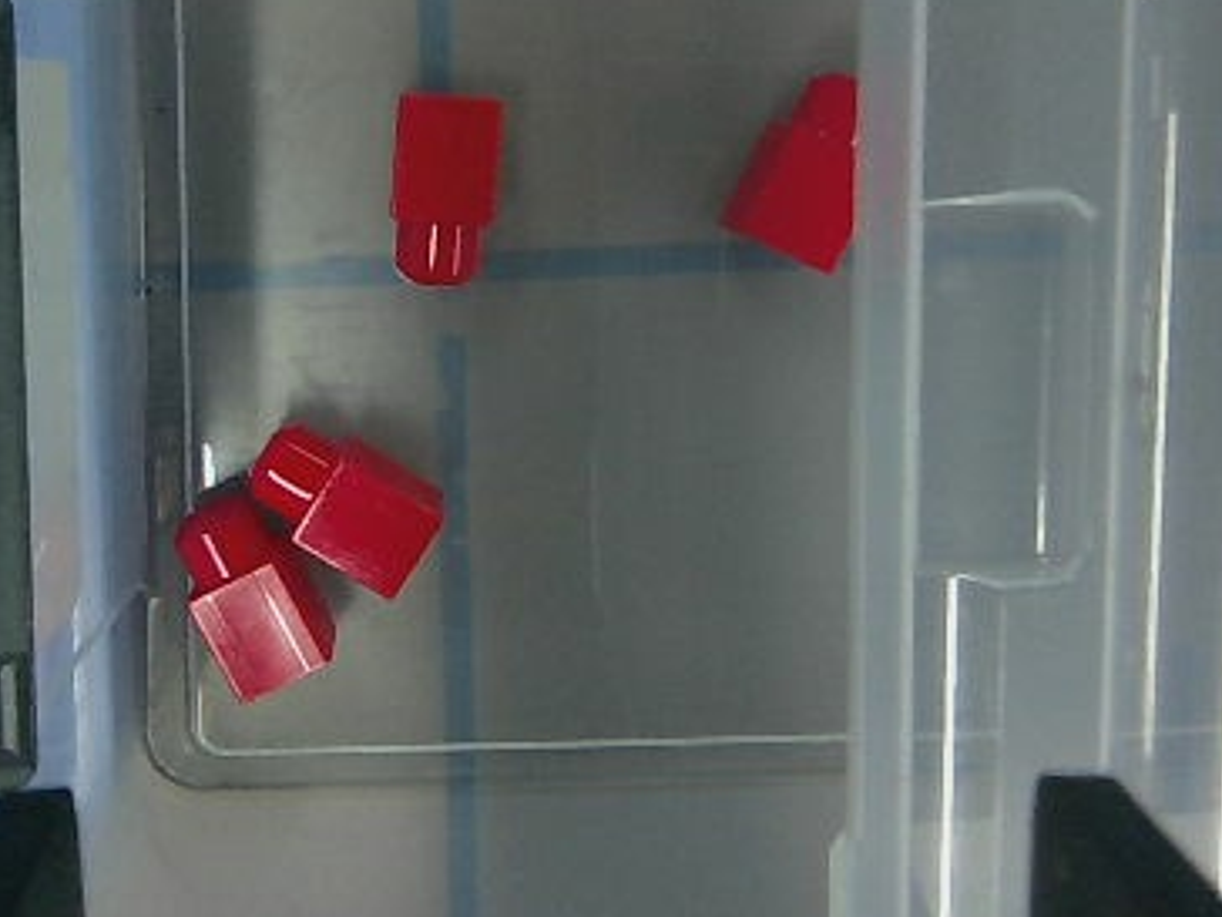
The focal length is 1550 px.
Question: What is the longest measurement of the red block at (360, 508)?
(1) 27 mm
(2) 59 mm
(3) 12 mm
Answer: 2

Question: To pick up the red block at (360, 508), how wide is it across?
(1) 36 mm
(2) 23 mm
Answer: 1

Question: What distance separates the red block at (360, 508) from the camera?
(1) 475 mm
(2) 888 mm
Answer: 1

